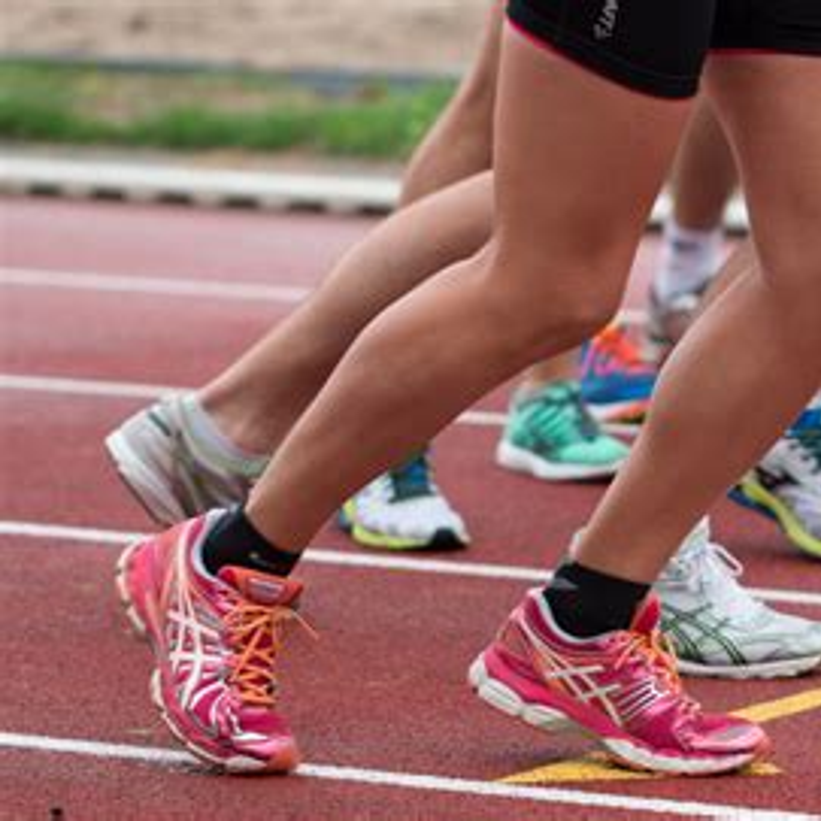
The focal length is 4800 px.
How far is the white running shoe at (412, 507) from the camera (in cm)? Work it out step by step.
Opposite edges: (339, 527), (433, 475)
Physical span parallel to the image plane ≈ 20.6 cm
Span in pixels = √((433 − 339)² + (527 − 475)²) = 107 px
Depth = focal length × physical span / span in pixels = 4800 × 20.6 / 107 = 924.1 cm
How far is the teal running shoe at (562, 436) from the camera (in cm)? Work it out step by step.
Opposite edges: (495, 449), (629, 449)
Physical span parallel to the image plane ≈ 28.8 cm
Span in pixels = 629 − 495 = 134 px
Depth = focal length × physical span / span in pixels = 4800 × 28.8 / 134 = 1031.6 cm
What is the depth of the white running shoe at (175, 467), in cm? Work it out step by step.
Opposite edges: (147, 405), (231, 505)
Physical span parallel to the image plane ≈ 21.9 cm
Span in pixels = √((231 − 147)² + (505 − 405)²) = 131 px
Depth = focal length × physical span / span in pixels = 4800 × 21.9 / 131 = 802.4 cm
